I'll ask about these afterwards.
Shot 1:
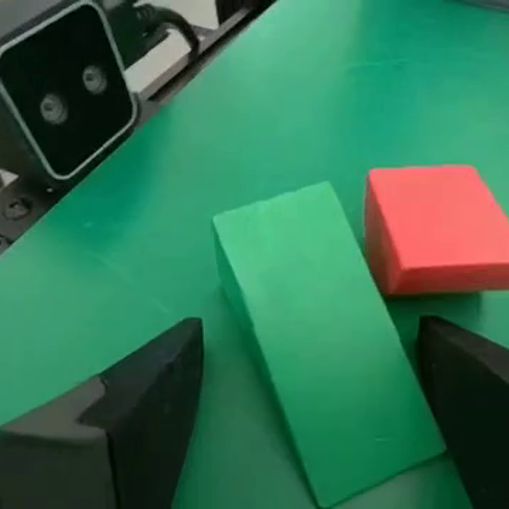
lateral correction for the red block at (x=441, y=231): 0.03 metres right.
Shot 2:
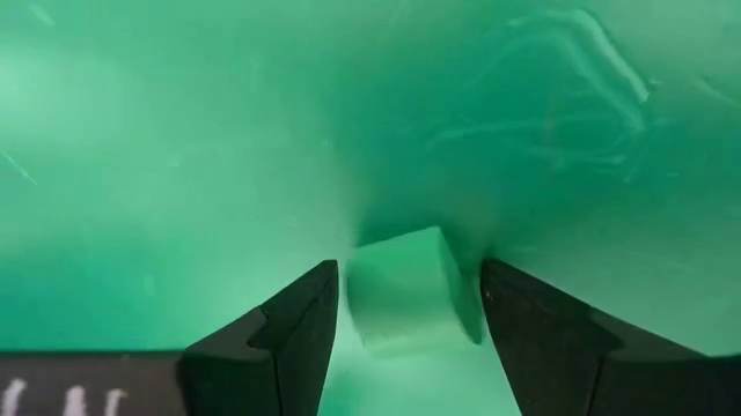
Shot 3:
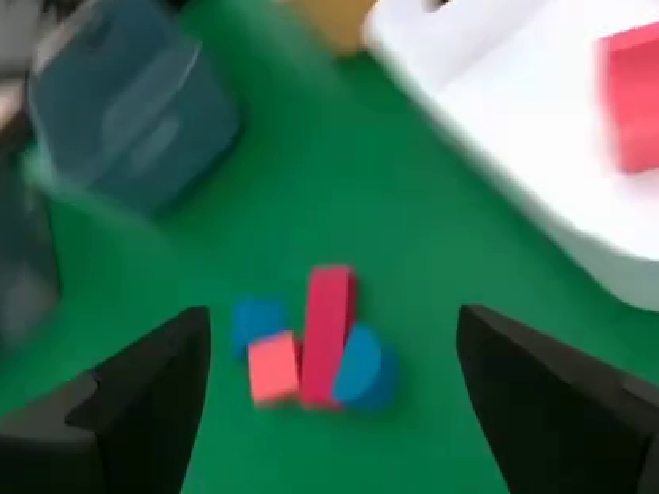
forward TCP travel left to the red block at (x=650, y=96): 0.14 metres.
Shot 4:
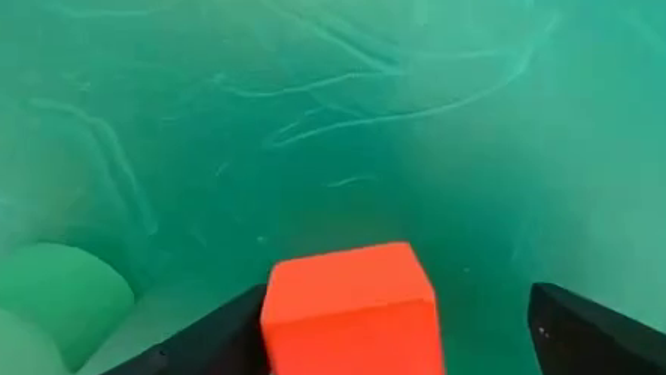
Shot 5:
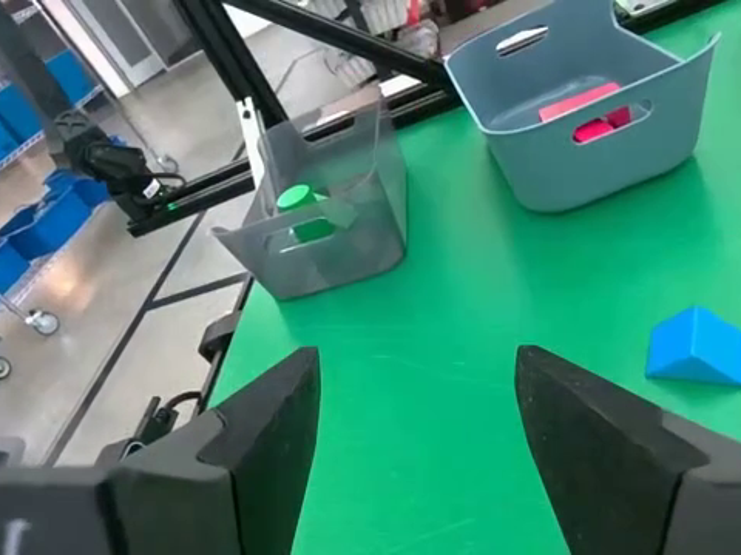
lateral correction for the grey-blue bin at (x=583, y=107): Right.
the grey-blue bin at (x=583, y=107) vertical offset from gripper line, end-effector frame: 0.05 metres up.
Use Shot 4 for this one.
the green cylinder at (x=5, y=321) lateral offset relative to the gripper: 0.06 metres left.
